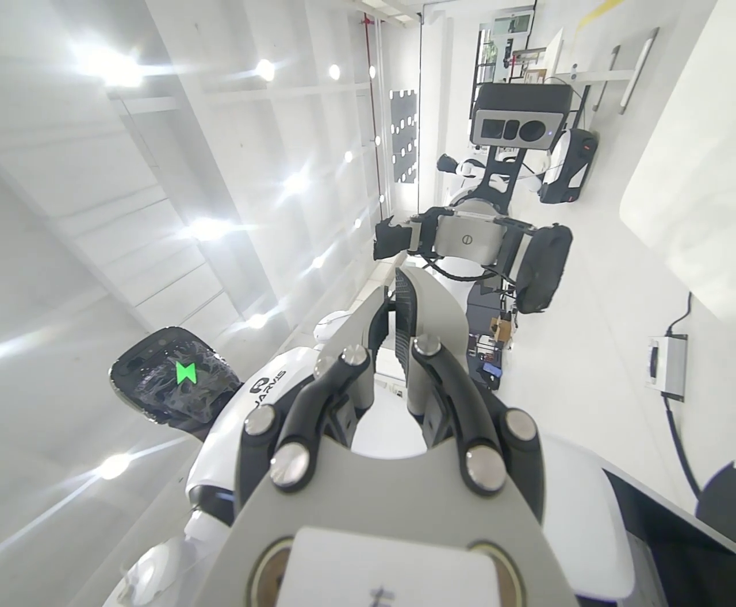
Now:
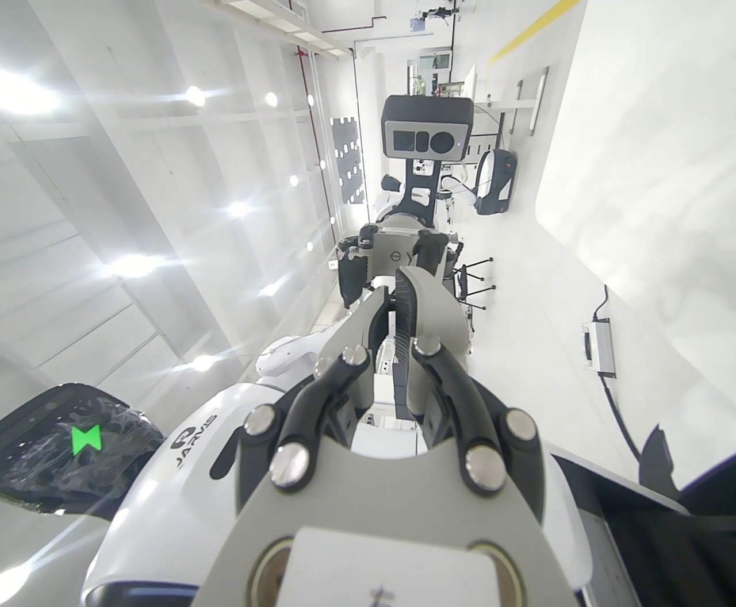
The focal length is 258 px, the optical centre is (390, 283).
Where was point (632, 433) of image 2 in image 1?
[693, 463]
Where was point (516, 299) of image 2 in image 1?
[571, 300]
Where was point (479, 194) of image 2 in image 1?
[546, 180]
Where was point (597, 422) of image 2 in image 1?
[649, 443]
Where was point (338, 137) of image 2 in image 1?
[396, 112]
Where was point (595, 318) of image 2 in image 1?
[670, 333]
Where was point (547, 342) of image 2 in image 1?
[602, 351]
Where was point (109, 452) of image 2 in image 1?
[201, 386]
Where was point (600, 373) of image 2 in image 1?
[664, 394]
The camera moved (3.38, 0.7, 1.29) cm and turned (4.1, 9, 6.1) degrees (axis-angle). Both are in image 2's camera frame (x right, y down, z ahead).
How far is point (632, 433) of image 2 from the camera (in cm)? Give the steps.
Same point in image 1: (693, 463)
Lens distortion: small
With the camera's turn undone = (693, 463) rotated by (-4.1, -9, -6.1) degrees = (637, 432)
Parallax in x = 637 - 632 = 5 px, too small to triangulate
Depth by eye ≈ 112.6 cm
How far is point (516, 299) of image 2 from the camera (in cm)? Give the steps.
Same point in image 1: (571, 300)
Lens distortion: small
With the camera's turn undone = (571, 300) rotated by (-4.1, -9, -6.1) degrees = (518, 301)
Parallax in x = 518 - 516 = 2 px, too small to triangulate
Depth by eye ≈ 251.0 cm
